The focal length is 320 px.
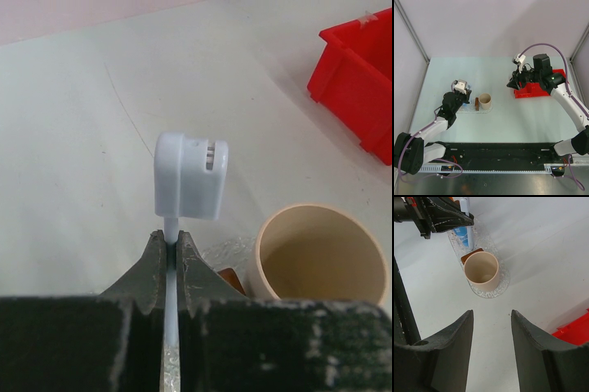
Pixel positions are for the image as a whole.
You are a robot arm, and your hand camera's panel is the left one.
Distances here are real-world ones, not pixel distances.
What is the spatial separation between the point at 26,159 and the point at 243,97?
0.904 ft

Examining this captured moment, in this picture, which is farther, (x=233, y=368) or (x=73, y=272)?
(x=73, y=272)

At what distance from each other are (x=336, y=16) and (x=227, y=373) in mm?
632

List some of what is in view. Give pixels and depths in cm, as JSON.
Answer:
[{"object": "toothbrush", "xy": [189, 175], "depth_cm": 9.3}]

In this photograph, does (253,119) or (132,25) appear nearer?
(253,119)

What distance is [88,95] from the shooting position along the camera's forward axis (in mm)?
402

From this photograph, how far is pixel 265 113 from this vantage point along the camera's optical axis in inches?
16.00

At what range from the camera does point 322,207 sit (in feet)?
0.70

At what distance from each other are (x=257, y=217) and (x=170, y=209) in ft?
0.78

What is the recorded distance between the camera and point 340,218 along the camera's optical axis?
0.702ft

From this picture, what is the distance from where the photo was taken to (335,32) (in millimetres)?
371

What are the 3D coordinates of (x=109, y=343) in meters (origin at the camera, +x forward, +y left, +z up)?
(0.032, 0.009, -0.015)

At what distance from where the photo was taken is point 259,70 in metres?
0.45

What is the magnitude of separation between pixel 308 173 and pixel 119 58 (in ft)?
0.98

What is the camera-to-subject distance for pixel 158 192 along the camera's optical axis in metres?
0.10

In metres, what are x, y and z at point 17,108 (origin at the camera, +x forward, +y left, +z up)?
(0.381, 0.221, 0.109)

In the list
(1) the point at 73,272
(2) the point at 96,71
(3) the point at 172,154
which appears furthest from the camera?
(2) the point at 96,71

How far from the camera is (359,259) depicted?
0.21 m
